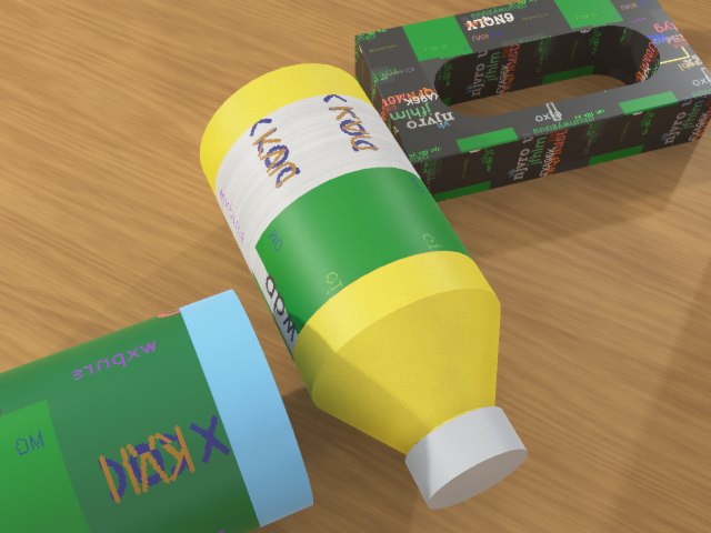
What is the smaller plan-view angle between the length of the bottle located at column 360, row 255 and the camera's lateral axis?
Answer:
65 deg
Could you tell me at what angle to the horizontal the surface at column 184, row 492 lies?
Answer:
52 deg
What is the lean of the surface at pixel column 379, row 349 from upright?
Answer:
47 deg
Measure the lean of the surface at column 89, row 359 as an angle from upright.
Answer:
62 deg
